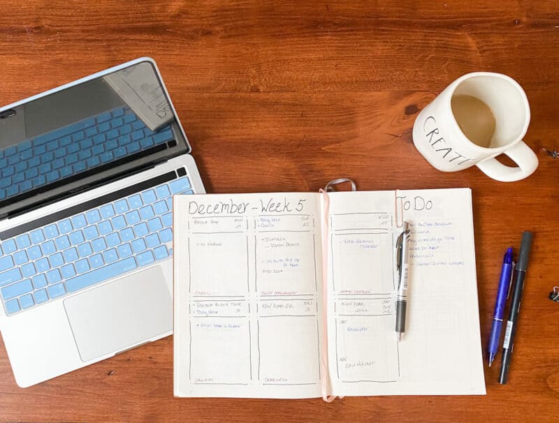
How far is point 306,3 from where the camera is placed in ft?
2.19

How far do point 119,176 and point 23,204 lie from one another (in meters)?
0.14

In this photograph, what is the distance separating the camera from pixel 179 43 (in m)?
0.66

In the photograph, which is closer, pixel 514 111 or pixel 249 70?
pixel 514 111

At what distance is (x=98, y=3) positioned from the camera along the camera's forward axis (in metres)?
0.66

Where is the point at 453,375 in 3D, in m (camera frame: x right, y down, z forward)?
(0.22, 0.21, 0.59)

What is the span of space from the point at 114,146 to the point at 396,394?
19.6 inches

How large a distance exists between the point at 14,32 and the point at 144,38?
7.3 inches

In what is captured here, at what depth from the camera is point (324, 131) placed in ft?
2.15

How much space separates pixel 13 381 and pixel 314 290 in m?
0.42

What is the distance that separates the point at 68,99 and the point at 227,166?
221mm

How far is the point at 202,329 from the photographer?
602mm

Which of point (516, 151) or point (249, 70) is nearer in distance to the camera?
point (516, 151)

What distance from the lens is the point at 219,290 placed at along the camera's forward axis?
61cm

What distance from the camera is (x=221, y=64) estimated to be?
2.17 feet

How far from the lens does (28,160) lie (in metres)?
0.62

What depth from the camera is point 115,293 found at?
628 millimetres

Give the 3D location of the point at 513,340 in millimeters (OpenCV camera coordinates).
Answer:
(308, 171, 610)

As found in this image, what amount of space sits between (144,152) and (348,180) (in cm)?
28

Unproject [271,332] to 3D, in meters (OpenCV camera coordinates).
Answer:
(-0.01, 0.16, 0.60)
